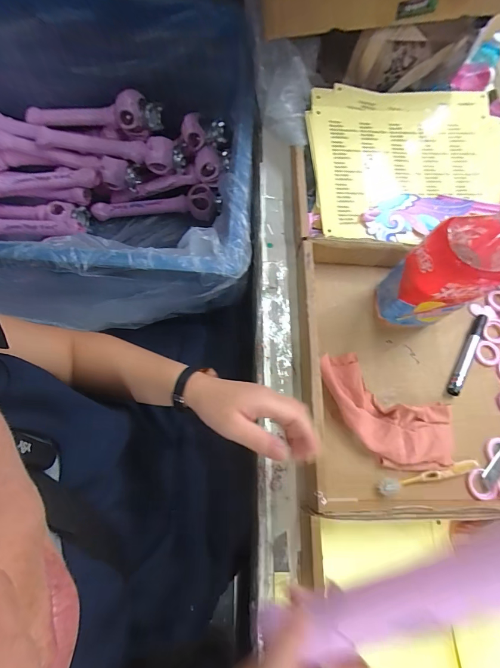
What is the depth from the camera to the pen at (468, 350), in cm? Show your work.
Edges: (482, 314), (450, 396)
Physical size across the view ≈ 12.5 cm
Size in the image = √((482 − 450)² + (396 − 314)²) = 88 px
Focal length ≈ 330 px
Distance = focal length × physical size ÷ size in the image = 330 × 12.5 ÷ 88 = 46.9 cm
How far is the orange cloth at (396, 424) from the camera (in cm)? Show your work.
Edges: (323, 384), (453, 454)
Physical size across the view ≈ 18.8 cm
Size in the image = √((453 − 323)² + (454 − 384)²) = 148 px
Distance = focal length × physical size ÷ size in the image = 330 × 18.8 ÷ 148 = 41.9 cm
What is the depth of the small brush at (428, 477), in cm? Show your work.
Edges: (377, 490), (477, 462)
Physical size across the view ≈ 13.0 cm
Size in the image = √((477 − 377)² + (490 − 462)²) = 104 px
Distance = focal length × physical size ÷ size in the image = 330 × 13.0 ÷ 104 = 41.2 cm
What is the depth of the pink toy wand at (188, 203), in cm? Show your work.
Edges: (90, 208), (218, 209)
Physical size across the view ≈ 35.1 cm
Size in the image = √((218 − 90)² + (209 − 208)²) = 128 px
Distance = focal length × physical size ÷ size in the image = 330 × 35.1 ÷ 128 = 90.5 cm
